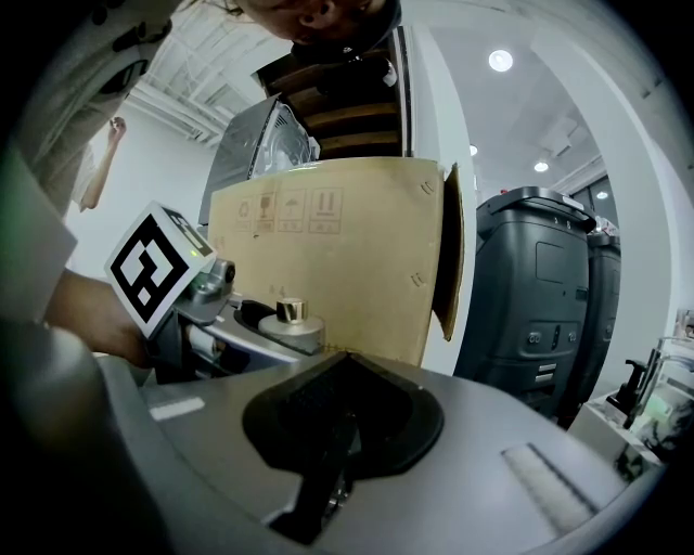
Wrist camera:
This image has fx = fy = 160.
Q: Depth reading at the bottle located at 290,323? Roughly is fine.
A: 14 cm
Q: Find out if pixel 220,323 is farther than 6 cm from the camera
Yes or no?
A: Yes
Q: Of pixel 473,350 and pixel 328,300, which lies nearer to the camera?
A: Pixel 328,300
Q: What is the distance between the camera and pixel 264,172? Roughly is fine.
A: 71 cm
